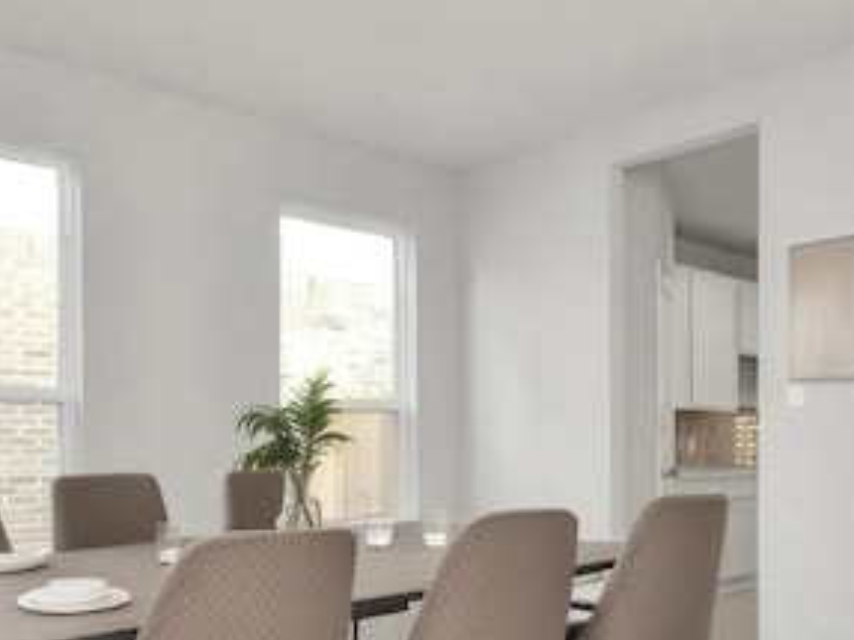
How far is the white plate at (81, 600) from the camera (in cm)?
178.7
